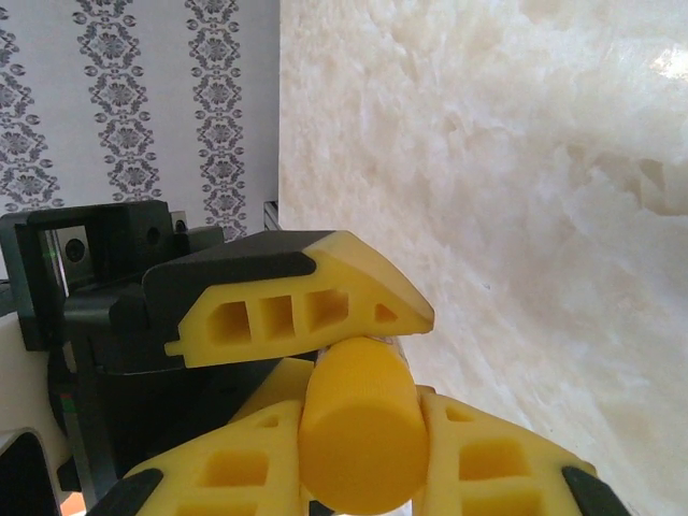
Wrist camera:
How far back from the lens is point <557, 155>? About 21.5 cm from the camera.
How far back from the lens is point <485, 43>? About 24.5 cm from the camera.
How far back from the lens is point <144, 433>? About 11.1 cm from the camera.
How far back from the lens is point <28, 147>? About 55.7 cm from the camera.
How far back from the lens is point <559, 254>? About 22.4 cm from the camera.
